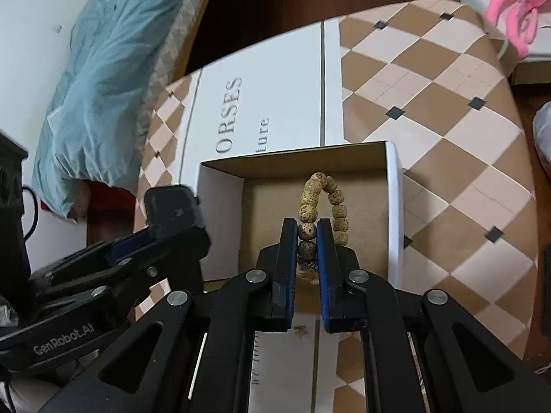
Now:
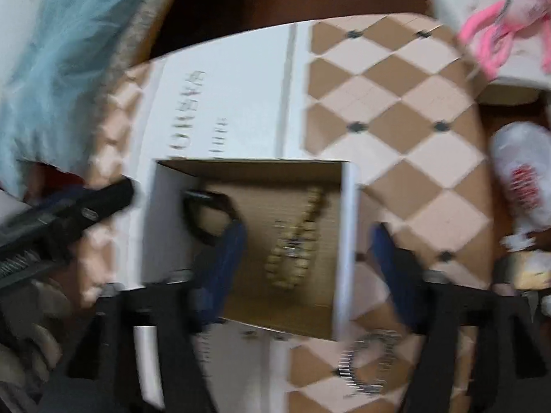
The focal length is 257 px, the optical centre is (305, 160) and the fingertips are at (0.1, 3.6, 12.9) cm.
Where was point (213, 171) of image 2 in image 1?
[257, 169]
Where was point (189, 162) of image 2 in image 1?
[233, 160]
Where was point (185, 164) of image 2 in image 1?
[230, 164]
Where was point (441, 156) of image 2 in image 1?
[479, 133]
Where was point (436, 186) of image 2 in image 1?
[477, 163]
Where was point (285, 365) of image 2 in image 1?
[336, 360]
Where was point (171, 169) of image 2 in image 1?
[218, 171]
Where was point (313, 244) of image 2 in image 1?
[360, 231]
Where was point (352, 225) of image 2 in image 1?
[399, 207]
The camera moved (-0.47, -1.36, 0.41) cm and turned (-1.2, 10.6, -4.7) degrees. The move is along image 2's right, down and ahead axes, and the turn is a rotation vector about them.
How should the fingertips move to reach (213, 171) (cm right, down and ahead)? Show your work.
Same point in image 1: (257, 169)
Lens distortion: too large to triangulate
Depth by eye ≈ 22.5 cm
Right of the camera ≈ -8.5 cm
Down from the camera ≈ 1.0 cm
From the fingertips = (right, down, depth) - fingertips = (-8.5, 1.0, 22.5) - (0.1, 3.6, 12.9) = (-8.6, -2.6, 9.6) cm
Between the fingers? no
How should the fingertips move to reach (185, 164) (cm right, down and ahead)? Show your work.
Same point in image 1: (230, 164)
Lens distortion: too large to triangulate
Depth by eye ≈ 21.0 cm
Right of the camera ≈ -10.7 cm
Down from the camera ≈ 0.4 cm
From the fingertips = (right, down, depth) - fingertips = (-10.7, 0.4, 21.0) - (0.1, 3.6, 12.9) = (-10.8, -3.2, 8.1) cm
Between the fingers? no
